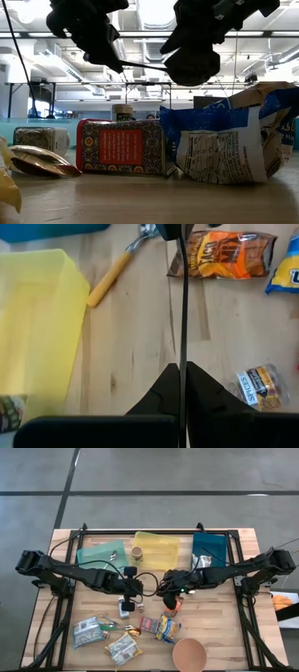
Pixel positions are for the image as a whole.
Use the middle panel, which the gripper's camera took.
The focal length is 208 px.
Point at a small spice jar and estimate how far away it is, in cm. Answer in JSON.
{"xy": [264, 385], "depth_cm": 18.3}
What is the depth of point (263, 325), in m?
0.234
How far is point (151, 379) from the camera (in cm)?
25.5
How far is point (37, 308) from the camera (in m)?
0.338
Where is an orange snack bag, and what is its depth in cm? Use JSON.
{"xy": [221, 255], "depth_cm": 25.4}
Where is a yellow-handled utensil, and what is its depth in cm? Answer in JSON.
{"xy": [113, 271], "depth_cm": 30.2}
